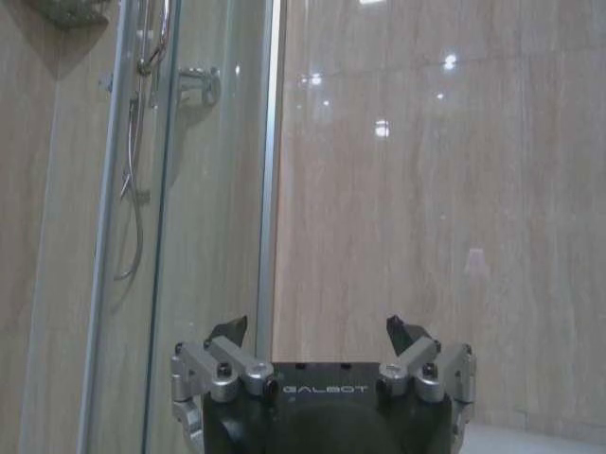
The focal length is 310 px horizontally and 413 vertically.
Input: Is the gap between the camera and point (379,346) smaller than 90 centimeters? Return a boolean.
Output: true
